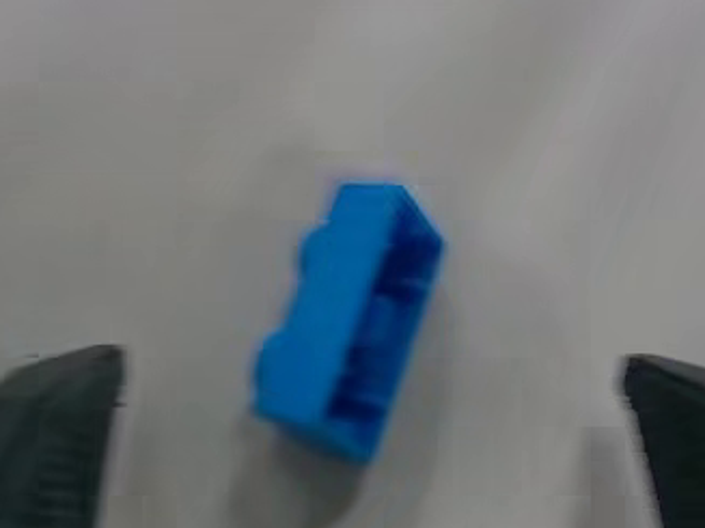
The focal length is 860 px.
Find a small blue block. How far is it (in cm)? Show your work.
Pixel: (326, 376)
Edges: (303, 438), (399, 186)
Size in pixels = sqrt((399 - 303)^2 + (438 - 186)^2) = 270 px
Physical size: about 3.4 cm
Distance = focal length * physical size / size in pixels = 860 * 3.4 / 270 = 10.8 cm
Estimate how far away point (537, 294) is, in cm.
11.3
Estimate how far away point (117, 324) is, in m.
0.109
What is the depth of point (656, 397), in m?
0.097
